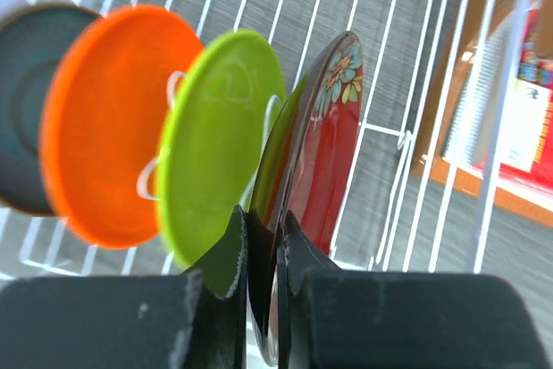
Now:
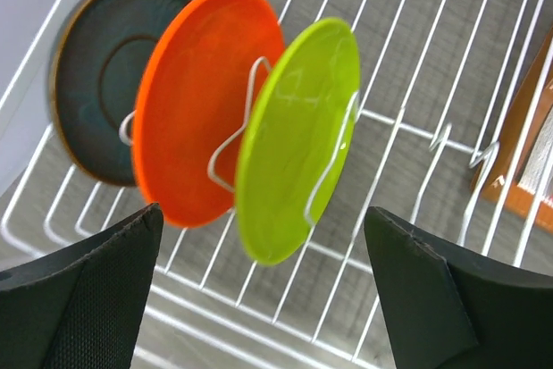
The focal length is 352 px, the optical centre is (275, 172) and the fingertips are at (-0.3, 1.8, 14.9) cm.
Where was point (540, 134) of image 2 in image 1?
[457, 108]
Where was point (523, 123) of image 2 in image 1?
[439, 102]
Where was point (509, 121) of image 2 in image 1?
[431, 98]
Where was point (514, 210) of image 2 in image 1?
[437, 181]
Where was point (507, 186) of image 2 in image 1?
[430, 160]
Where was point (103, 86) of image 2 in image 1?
[21, 119]
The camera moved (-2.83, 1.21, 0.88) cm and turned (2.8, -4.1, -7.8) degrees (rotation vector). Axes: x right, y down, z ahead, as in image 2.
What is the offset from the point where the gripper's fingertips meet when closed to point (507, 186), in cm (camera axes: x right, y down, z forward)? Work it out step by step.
Same point in image 1: (430, 160)
Lens distortion: small
Corrected for the turn = (430, 160) rotated by (-2.8, 4.1, 7.8) degrees = (460, 201)
Shift in x = 460 - 507 = -47 px
Pixels from centre = 460 - 275 = 185 px
Depth = (focal length * move right - pixels from centre * move ahead) / shift = (352 * (-2.83) - 185 * 0.88) / (-47) = (-996.16 - 162.8) / (-47) = -1158.96 / (-47) = 24.7 cm
Right of the camera: about 16.6 cm
Down from the camera: about 1.0 cm
From the fingertips = (right, down, depth) - fingertips = (16.6, 1.0, 24.7) - (-0.3, 1.8, 14.9) = (16.9, -0.8, 9.8) cm
Between the fingers? no
